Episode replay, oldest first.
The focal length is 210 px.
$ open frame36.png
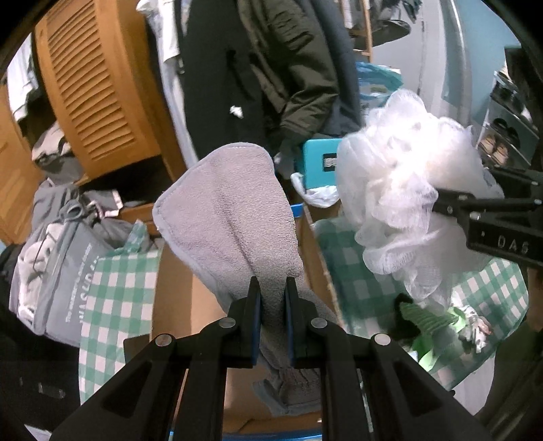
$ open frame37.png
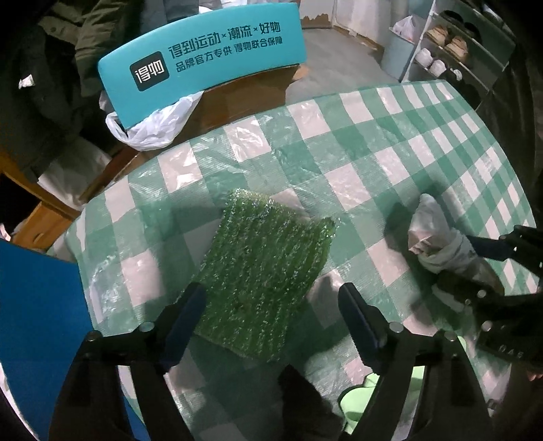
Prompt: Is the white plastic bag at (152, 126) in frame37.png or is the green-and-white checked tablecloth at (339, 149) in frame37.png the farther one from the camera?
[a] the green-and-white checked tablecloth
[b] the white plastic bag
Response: b

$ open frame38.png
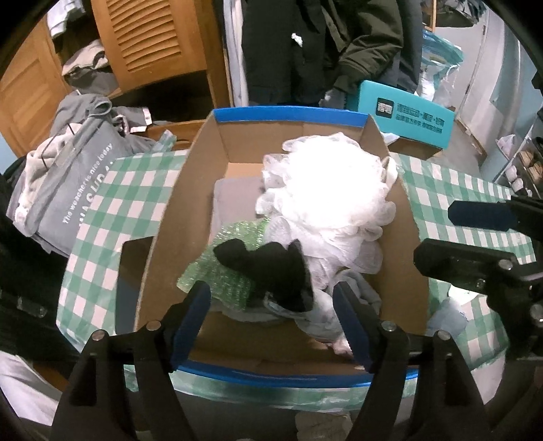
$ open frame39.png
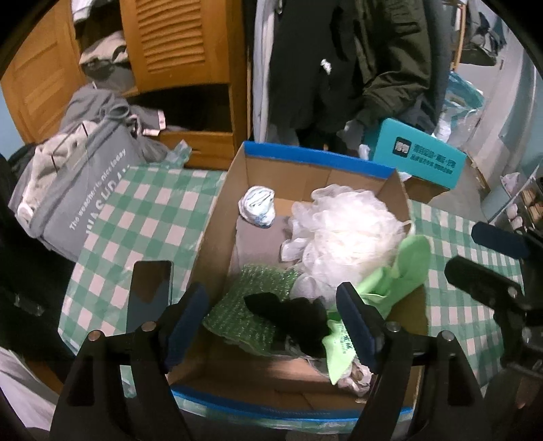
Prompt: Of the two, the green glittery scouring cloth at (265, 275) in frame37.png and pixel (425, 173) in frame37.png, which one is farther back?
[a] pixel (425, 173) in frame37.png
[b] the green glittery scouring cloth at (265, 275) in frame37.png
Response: a

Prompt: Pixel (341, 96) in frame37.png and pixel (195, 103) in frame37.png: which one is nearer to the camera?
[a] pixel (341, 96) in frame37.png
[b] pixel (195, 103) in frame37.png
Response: a

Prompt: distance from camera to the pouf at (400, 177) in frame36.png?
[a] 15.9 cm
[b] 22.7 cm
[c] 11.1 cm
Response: c

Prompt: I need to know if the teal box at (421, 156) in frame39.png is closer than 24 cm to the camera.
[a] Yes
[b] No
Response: b

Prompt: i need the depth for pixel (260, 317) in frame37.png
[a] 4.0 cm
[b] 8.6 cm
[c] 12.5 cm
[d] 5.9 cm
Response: c

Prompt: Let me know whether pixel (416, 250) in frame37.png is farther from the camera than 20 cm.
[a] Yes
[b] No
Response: b

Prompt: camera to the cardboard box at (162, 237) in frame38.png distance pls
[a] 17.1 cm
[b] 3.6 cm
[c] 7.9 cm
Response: a

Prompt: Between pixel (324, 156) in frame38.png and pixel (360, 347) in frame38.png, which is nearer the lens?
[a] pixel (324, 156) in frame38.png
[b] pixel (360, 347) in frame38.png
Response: b

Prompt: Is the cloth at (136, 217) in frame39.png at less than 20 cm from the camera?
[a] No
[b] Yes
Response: a

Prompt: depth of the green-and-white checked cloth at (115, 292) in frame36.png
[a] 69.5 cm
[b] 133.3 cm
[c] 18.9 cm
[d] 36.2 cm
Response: d

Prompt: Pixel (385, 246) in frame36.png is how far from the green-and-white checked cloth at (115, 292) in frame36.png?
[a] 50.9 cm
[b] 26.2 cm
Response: a

